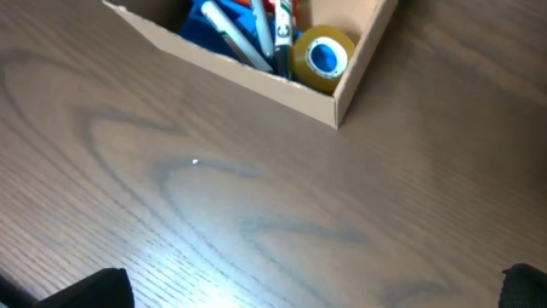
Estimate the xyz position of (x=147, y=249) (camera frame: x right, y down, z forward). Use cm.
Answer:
(-11.4, 8.7, 37.1)

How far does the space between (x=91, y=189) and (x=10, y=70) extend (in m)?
0.15

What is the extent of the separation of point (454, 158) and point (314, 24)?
7.04 inches

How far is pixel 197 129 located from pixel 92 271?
161 millimetres

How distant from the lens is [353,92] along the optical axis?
0.34 m

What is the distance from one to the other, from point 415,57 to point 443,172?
0.360ft

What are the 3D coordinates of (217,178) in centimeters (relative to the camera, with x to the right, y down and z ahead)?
(-5.0, 2.3, 36.9)

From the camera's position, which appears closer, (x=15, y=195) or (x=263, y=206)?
(x=263, y=206)

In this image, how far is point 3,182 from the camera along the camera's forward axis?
403 mm

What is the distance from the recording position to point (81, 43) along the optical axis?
16.13 inches

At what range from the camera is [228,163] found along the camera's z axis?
0.37m

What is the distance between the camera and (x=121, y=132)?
0.39 meters

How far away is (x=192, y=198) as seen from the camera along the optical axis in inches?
14.60

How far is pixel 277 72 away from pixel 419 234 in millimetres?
188

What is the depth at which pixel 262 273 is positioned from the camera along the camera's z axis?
352 mm

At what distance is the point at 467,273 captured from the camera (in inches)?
12.73

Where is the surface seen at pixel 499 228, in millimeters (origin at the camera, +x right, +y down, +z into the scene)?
(196, 65, 324)

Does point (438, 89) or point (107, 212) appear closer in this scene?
point (438, 89)

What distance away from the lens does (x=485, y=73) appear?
13.47 inches

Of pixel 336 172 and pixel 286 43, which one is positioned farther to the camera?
pixel 336 172

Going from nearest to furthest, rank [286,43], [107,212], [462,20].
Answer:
[286,43] < [462,20] < [107,212]

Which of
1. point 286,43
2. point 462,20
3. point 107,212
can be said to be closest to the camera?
point 286,43

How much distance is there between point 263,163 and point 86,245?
181mm
